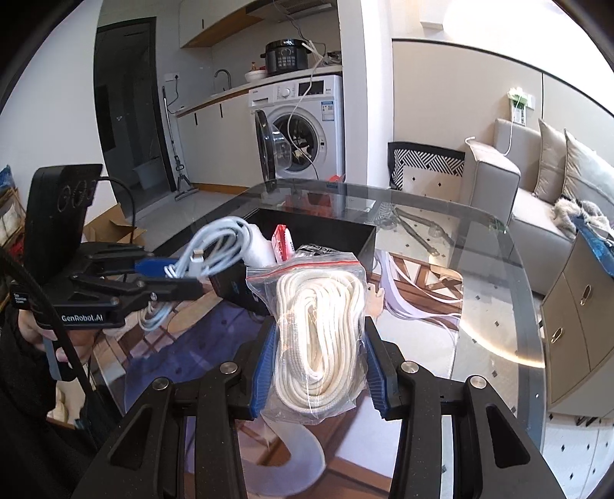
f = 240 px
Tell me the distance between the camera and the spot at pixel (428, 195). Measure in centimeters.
152.0 cm
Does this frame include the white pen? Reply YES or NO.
NO
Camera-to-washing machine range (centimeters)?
112.9 cm
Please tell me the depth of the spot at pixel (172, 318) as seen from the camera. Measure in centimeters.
26.8 cm
